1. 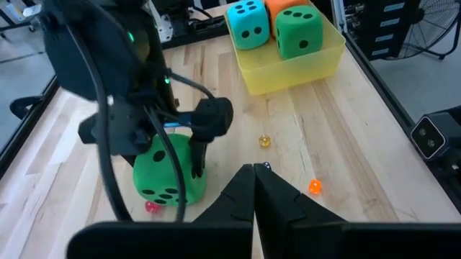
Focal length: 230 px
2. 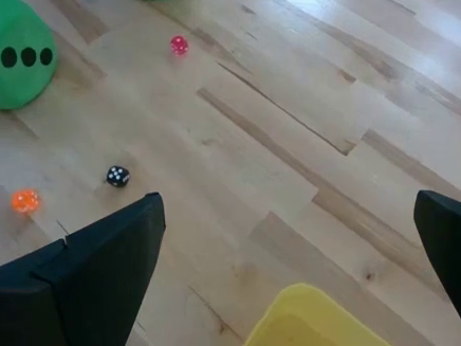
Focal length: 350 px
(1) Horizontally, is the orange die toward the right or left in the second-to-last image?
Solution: right
